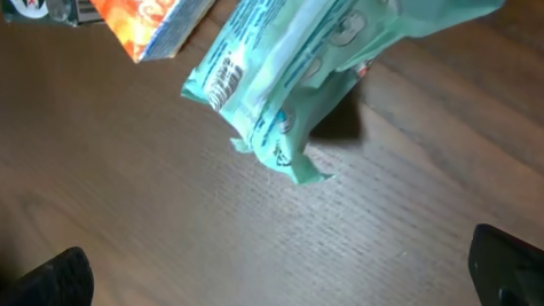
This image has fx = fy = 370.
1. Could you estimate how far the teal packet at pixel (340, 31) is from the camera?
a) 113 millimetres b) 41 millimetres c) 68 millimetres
a
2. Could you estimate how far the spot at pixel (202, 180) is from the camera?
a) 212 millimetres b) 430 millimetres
a
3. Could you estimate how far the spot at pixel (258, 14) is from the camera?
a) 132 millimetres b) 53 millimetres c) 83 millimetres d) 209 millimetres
a
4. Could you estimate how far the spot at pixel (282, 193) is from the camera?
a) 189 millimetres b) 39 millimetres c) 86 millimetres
a
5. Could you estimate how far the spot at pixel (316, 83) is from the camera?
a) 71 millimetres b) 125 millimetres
b
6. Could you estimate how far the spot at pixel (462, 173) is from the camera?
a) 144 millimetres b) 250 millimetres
a
